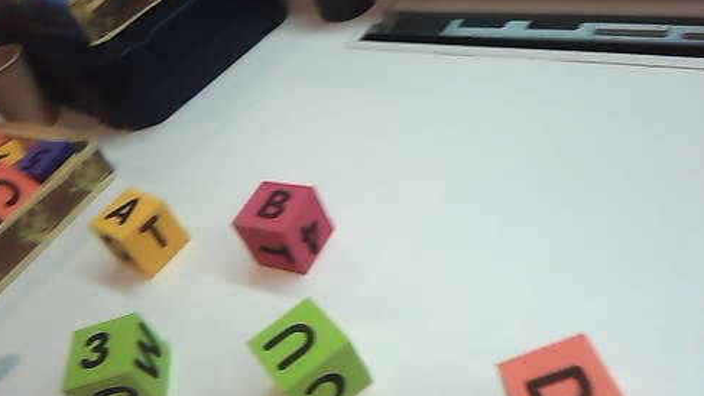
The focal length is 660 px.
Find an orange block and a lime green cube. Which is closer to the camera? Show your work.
Orange block: at (3, 188), depth: about 63.8 cm
Lime green cube: at (116, 376), depth: about 43.8 cm
Comparison: 43.8 < 63.8
Closer: lime green cube
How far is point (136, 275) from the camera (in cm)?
58.1
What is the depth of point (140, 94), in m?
0.725
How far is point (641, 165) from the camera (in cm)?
49.7
